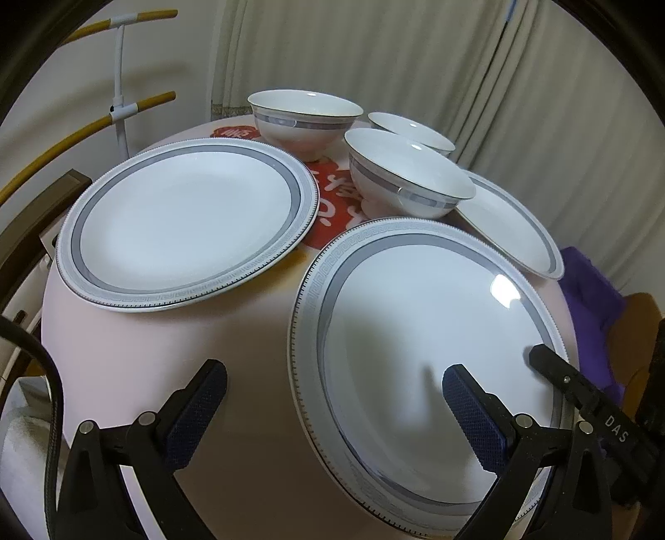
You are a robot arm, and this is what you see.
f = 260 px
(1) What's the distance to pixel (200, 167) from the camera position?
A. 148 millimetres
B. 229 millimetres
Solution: B.
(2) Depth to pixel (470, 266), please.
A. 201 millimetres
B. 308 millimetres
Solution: A.
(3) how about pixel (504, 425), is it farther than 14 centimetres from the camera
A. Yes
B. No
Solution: B.
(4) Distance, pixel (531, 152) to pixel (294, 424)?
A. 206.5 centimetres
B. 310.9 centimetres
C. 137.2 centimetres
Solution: C.
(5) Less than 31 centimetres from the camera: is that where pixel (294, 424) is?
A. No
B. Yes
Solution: B.
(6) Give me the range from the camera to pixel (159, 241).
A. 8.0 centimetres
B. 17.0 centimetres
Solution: B.
